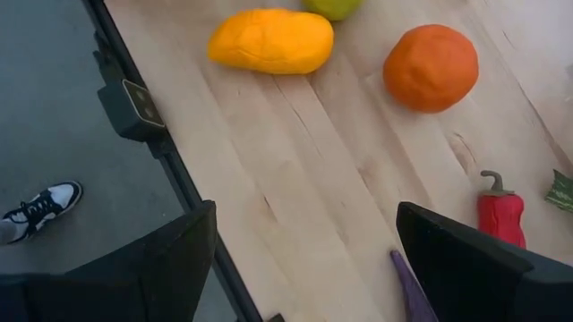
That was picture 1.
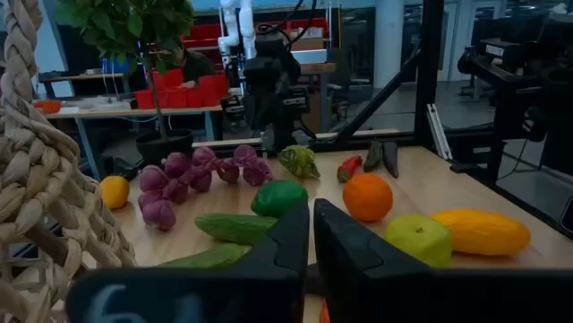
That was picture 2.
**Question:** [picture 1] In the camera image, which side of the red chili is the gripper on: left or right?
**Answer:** left

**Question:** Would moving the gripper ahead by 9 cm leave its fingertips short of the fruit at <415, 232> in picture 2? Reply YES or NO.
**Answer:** YES

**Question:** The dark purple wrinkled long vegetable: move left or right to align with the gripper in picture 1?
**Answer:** left

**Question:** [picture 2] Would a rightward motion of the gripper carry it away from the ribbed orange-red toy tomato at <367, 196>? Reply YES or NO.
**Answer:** NO

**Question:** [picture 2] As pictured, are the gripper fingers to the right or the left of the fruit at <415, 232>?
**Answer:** left

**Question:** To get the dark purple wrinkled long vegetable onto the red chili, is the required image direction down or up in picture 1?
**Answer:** up

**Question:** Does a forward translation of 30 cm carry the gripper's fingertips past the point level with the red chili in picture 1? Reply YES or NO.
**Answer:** YES

